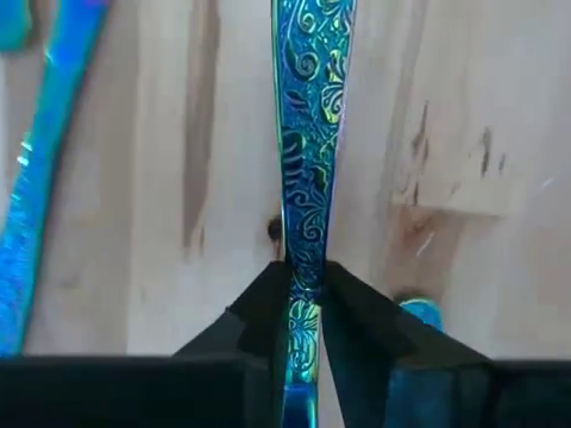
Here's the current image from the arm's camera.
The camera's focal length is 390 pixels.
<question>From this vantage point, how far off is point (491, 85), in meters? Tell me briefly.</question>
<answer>I'd estimate 0.125 meters.</answer>
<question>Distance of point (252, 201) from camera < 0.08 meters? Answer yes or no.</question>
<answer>no</answer>
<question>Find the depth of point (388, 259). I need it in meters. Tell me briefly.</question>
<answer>Close to 0.136 meters.</answer>
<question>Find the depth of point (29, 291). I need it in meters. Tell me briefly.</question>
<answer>It's roughly 0.132 meters from the lens.</answer>
